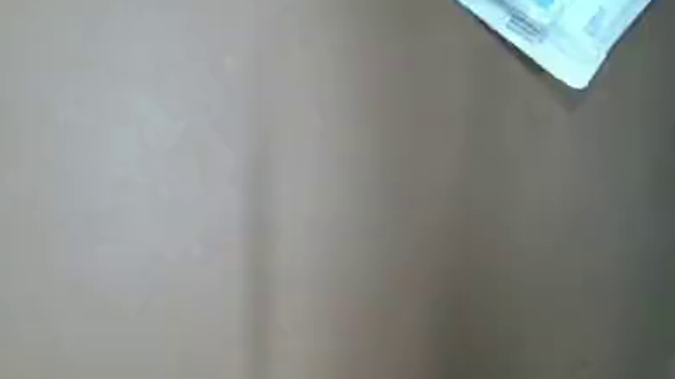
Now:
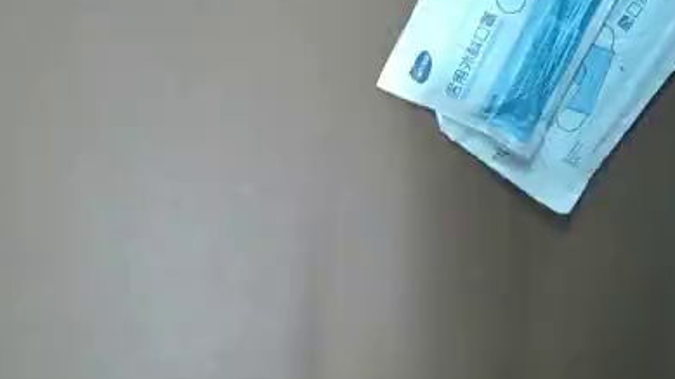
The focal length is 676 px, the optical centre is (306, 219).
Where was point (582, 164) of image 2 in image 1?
[602, 33]
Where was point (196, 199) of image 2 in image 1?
[176, 71]
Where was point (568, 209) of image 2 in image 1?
[583, 84]
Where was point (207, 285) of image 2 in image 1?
[190, 168]
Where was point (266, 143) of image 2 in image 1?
[254, 7]
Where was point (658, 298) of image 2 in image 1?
[666, 177]
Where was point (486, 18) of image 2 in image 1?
out of view
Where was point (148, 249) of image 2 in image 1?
[123, 128]
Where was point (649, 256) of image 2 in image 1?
[662, 134]
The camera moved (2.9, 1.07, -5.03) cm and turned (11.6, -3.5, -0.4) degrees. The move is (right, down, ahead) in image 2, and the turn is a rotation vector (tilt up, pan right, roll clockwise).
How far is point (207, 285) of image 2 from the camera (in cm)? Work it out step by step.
Same point in image 1: (190, 168)
Lens distortion: small
Corrected for the turn = (190, 168) rotated by (-11.6, 3.5, 0.4) degrees = (232, 305)
Shift in x = 232 − 207 = 25 px
Pixels from centre = 232 − 306 = -74 px
Depth = (focal length × move right − pixels from centre × move ahead) / shift = (676 × 2.9 − (-74) × (-5.03)) / 25 = (1960.4 − 372.22) / 25 = 1588.18 / 25 = 63.5 cm
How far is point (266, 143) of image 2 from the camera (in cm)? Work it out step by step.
Same point in image 1: (254, 7)
Lens distortion: small
Corrected for the turn = (254, 7) rotated by (-11.6, 3.5, 0.4) degrees = (298, 150)
Shift in x = 298 − 266 = 32 px
Pixels from centre = 298 − 306 = -8 px
Depth = (focal length × move right − pixels from centre × move ahead) / shift = (676 × 2.9 − (-8) × (-5.03)) / 32 = (1960.4 − 40.24) / 32 = 1920.16 / 32 = 60.0 cm
